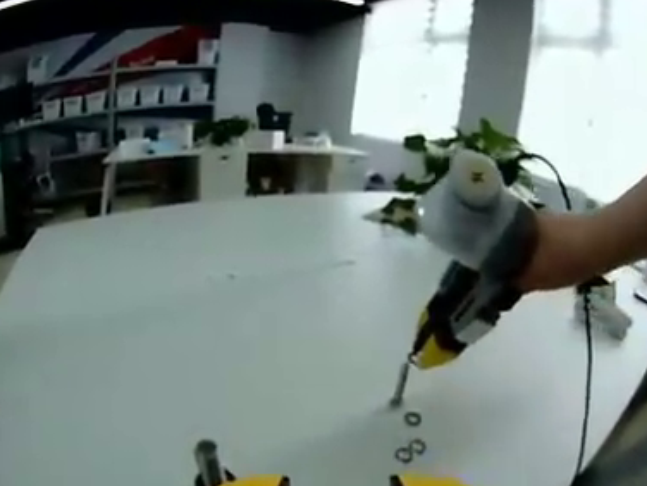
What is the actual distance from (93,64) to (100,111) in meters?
0.806

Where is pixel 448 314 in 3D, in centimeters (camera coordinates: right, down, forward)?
(11.3, 6.2, 31.2)

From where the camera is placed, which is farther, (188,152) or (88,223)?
(188,152)

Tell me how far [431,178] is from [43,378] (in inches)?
38.94

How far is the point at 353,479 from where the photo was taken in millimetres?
272

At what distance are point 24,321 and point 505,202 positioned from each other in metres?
0.667

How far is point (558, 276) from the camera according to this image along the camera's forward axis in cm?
23.4

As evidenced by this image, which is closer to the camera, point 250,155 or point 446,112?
point 446,112

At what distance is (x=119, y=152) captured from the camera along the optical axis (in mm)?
2767

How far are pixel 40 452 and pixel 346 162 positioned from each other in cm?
336.3

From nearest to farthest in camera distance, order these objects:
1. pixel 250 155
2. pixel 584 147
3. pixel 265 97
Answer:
pixel 584 147
pixel 250 155
pixel 265 97

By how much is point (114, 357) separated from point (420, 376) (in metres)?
0.396

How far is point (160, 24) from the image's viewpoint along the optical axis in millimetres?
4277

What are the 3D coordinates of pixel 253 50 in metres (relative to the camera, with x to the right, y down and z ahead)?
(-1.025, -2.907, 4.844)

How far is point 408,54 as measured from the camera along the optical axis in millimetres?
3516

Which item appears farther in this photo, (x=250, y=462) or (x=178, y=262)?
(x=178, y=262)

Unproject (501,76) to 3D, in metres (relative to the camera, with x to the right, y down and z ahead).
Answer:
(1.454, -1.483, 2.607)

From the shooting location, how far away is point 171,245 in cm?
77.2

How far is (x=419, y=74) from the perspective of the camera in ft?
11.288

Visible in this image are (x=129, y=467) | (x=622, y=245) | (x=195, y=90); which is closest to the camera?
(x=622, y=245)

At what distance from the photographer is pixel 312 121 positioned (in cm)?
509.1

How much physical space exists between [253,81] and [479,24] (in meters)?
3.311

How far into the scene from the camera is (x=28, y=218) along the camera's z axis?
3165 millimetres
